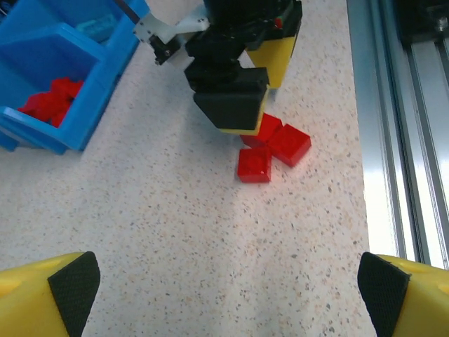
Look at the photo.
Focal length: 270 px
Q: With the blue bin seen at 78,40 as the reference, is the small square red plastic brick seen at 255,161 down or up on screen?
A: down
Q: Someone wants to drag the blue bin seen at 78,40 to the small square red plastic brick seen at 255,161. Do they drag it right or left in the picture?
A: right
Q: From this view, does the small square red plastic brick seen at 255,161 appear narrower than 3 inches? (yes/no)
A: yes
